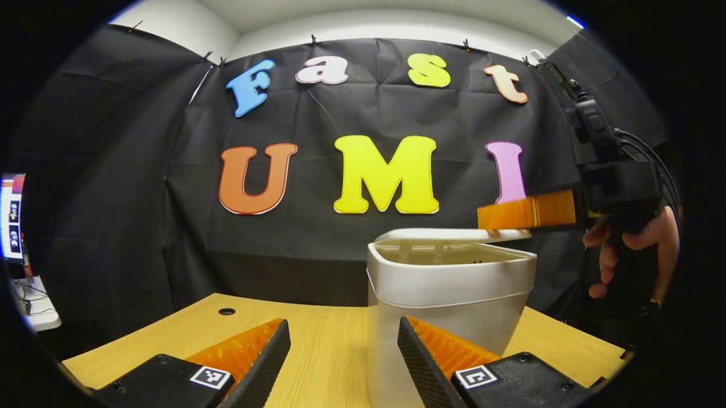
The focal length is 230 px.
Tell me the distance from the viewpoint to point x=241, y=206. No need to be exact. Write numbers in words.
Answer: seventy-one centimetres
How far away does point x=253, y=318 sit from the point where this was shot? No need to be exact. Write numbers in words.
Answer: forty-eight centimetres
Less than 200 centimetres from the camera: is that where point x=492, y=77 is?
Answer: yes
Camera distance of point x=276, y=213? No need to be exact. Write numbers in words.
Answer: seventy centimetres
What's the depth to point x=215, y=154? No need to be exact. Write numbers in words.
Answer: seventy-two centimetres
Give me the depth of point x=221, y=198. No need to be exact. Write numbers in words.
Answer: seventy centimetres
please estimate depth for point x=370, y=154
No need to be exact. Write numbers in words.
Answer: seventy-four centimetres
